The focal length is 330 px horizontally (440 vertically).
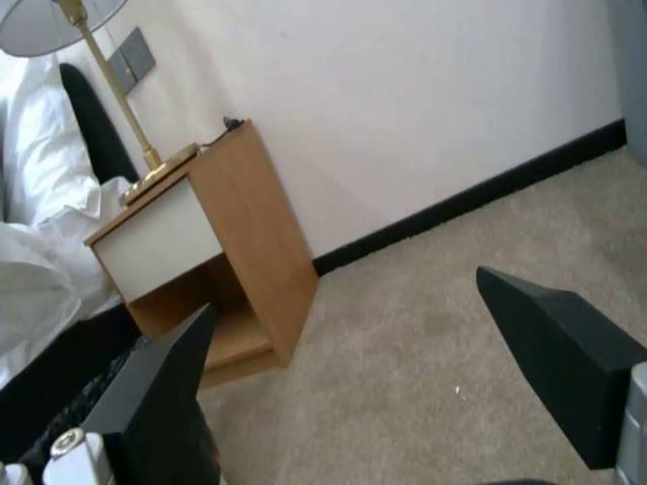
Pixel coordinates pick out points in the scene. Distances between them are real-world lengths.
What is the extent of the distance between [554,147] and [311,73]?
1.962 feet

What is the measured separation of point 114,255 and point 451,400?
0.796m

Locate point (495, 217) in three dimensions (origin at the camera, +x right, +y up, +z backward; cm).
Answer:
(41.2, 3.7, -78.9)

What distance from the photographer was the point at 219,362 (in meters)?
0.867

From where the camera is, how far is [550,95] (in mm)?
730

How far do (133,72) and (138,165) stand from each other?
0.749ft

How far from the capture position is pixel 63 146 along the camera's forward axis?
96.3cm

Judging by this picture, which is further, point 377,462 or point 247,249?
point 247,249

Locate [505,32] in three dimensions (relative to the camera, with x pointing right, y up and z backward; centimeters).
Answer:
(39.5, 33.4, -71.1)

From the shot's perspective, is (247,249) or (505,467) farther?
(247,249)

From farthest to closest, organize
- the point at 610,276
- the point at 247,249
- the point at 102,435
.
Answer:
the point at 247,249, the point at 610,276, the point at 102,435

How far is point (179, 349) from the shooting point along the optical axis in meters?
0.102

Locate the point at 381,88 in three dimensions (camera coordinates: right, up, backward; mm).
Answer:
(144, 278, -820)

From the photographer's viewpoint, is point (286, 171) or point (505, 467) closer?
point (505, 467)

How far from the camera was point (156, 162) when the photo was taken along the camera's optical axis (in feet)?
2.767

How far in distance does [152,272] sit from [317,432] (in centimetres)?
49.4

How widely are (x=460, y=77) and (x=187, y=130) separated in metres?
0.777

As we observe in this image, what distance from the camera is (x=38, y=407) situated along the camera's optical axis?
0.735 m

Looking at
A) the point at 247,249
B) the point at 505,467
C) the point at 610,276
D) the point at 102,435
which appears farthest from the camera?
the point at 247,249

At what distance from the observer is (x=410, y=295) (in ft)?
2.463

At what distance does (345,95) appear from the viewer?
0.850 m

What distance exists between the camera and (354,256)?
998 mm

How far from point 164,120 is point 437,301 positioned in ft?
2.896
